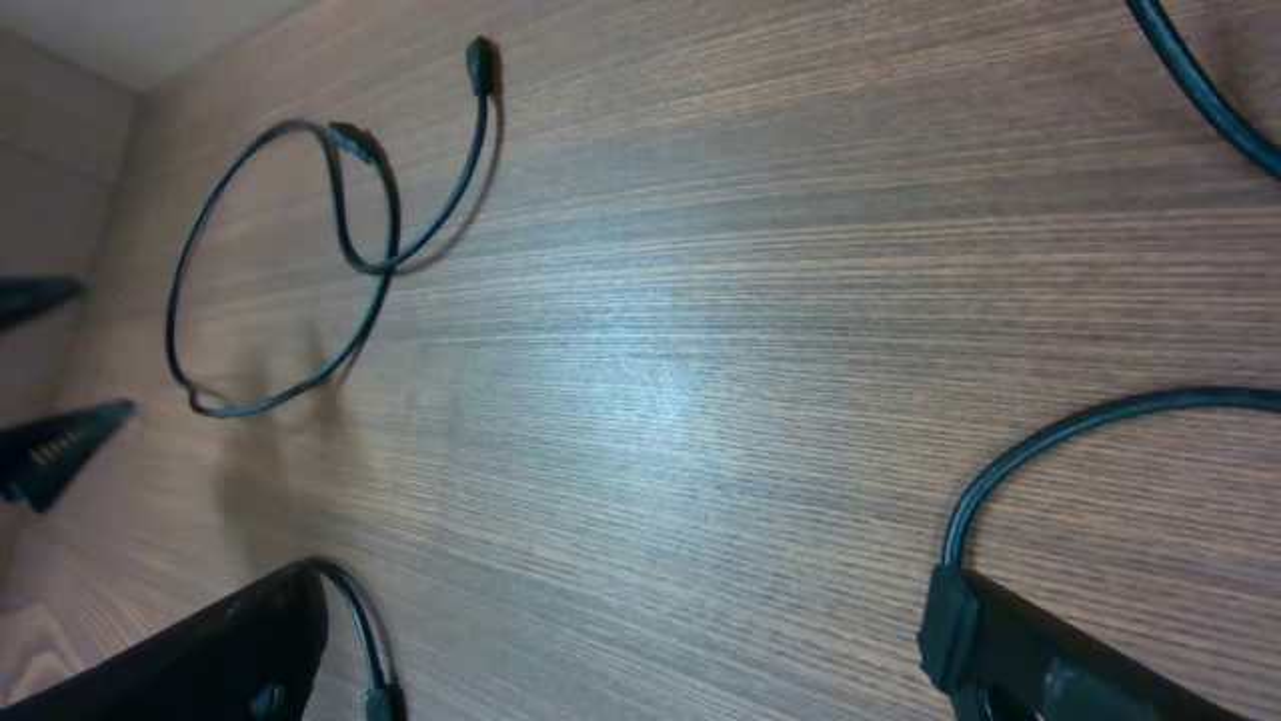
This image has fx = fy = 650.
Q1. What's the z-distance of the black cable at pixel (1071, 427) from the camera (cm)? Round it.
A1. 18 cm

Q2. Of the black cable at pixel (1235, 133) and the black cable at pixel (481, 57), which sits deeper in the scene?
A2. the black cable at pixel (481, 57)

